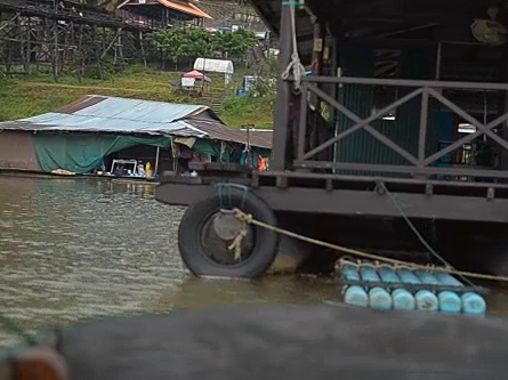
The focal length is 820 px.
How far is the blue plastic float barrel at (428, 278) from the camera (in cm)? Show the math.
Endpoints: (415, 271), (438, 284)
Real size ≈ 22.0 cm
Size in the image = √((438 − 415)² + (284 − 271)²) = 26 px
Distance from the camera = focal length × real size ÷ size in the image = 820 × 22.0 ÷ 26 = 693.8 cm
